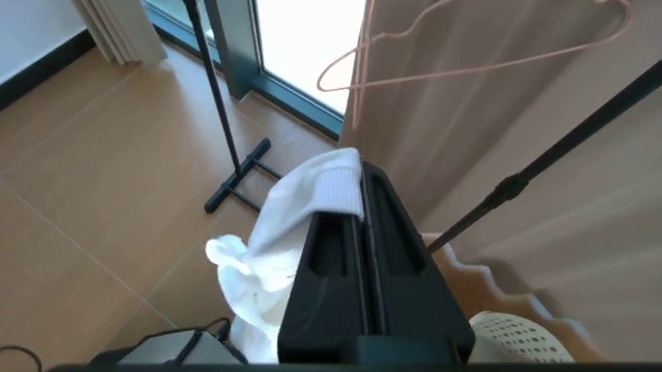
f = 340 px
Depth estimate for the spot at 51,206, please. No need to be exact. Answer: 4ft
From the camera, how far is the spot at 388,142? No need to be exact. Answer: 3ft
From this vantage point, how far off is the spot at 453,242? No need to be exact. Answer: 4ft
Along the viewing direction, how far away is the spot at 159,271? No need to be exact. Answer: 4ft
